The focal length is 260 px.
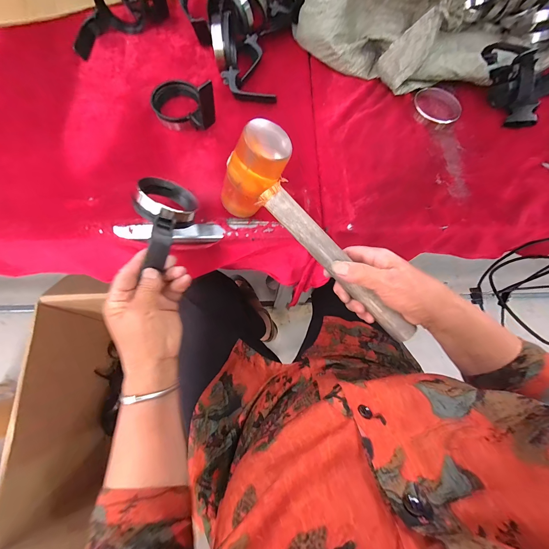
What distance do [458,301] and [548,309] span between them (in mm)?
1068

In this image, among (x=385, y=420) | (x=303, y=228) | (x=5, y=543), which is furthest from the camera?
(x=5, y=543)

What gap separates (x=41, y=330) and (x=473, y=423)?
2.898 feet

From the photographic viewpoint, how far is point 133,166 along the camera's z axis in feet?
1.215

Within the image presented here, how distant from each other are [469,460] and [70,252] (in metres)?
0.507

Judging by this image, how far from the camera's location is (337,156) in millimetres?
372

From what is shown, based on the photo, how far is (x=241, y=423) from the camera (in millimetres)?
356

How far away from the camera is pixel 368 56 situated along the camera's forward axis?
1.345ft

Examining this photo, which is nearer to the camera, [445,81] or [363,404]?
[363,404]

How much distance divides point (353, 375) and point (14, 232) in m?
0.475

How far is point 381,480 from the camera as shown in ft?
0.603

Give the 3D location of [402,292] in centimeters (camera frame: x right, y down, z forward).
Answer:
(12.6, 1.8, 25.7)

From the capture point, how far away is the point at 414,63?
368mm

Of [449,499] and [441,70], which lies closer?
[449,499]

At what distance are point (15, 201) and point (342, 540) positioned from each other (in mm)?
508

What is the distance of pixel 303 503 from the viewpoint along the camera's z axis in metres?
0.183

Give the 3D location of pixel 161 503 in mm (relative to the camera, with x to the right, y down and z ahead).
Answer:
(-105, 213, 240)

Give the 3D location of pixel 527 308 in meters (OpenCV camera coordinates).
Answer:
(0.979, 0.131, 1.002)

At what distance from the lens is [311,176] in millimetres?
368

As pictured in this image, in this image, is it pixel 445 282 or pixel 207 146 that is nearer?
pixel 207 146

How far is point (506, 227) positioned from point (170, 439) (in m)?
0.469

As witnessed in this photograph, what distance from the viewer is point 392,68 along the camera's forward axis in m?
0.375

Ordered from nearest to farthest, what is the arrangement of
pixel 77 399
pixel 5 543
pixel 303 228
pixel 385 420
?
1. pixel 385 420
2. pixel 303 228
3. pixel 5 543
4. pixel 77 399
